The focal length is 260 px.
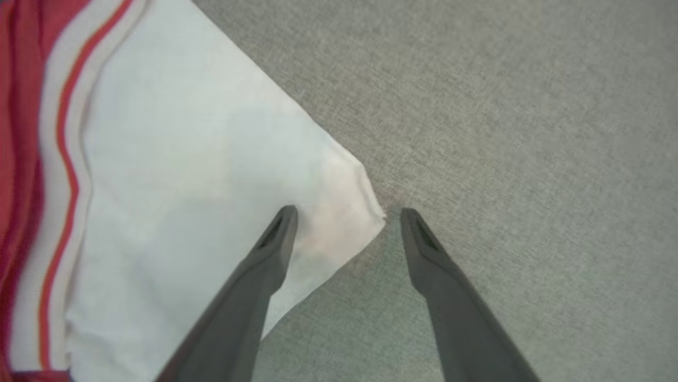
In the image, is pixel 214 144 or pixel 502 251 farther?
pixel 502 251

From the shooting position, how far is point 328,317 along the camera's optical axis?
11.2cm

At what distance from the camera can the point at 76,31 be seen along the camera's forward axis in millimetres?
89

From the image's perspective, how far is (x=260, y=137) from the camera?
101 millimetres

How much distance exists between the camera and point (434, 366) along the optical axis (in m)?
0.122

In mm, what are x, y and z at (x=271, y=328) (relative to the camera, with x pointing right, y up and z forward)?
(-28, -59, 110)

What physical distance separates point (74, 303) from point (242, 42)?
124 mm

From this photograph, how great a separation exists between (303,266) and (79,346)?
0.328 ft

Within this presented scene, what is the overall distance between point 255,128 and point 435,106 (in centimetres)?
7.5

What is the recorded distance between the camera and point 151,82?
0.094 metres

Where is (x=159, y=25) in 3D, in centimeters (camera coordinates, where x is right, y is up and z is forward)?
(-6.6, 6.1, 9.3)

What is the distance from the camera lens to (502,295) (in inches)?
4.85

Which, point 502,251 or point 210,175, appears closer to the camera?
point 210,175

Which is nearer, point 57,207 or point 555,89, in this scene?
point 57,207

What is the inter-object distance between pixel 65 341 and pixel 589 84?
0.265 m

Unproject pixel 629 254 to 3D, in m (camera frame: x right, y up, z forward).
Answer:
(0.159, -0.035, 0.134)

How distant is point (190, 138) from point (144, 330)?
0.081m

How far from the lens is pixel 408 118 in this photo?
0.109m

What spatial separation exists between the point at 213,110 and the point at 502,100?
123mm

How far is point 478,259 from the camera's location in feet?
0.391

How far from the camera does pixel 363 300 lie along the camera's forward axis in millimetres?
113
